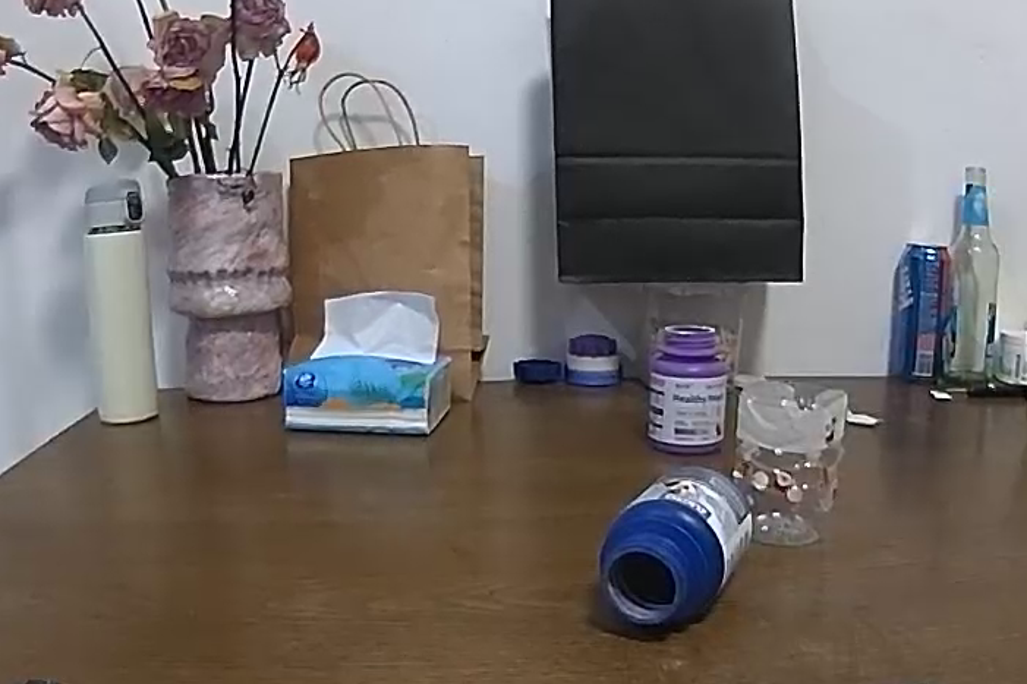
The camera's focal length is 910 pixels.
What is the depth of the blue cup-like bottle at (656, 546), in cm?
45.2
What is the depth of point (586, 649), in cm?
41.9
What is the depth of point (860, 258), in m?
1.012
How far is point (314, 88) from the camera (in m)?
0.951
